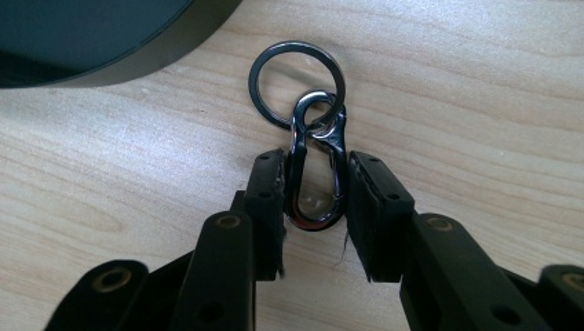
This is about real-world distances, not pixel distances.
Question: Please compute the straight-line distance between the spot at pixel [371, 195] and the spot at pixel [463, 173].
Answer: Somewhere around 5.4 cm.

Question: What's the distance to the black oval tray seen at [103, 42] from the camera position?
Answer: About 9.5 cm from the camera.

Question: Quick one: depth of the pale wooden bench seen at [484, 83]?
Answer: That's 9.9 cm.

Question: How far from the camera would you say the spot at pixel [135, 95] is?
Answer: 10.1 cm, roughly.

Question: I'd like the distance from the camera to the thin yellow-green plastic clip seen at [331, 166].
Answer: There isn't a thin yellow-green plastic clip in this view.

